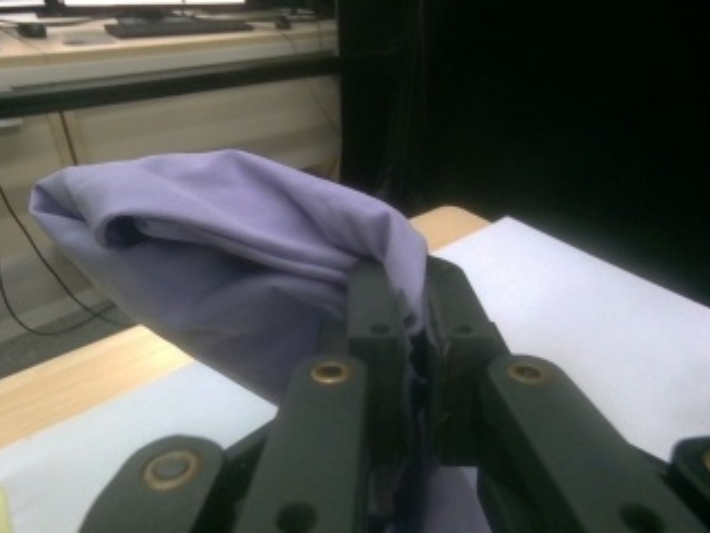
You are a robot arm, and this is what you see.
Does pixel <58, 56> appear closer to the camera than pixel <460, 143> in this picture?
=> yes
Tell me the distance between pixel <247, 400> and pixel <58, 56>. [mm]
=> It comes to 1168 mm.
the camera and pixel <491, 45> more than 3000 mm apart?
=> no
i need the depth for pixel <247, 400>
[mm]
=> About 393 mm from the camera.
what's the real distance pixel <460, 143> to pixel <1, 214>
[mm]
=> ~1235 mm
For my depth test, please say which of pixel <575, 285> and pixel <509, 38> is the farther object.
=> The more distant is pixel <509, 38>.
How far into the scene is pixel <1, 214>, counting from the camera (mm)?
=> 1202 mm, roughly.
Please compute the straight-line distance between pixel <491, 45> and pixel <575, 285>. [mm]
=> Around 898 mm, point to point.
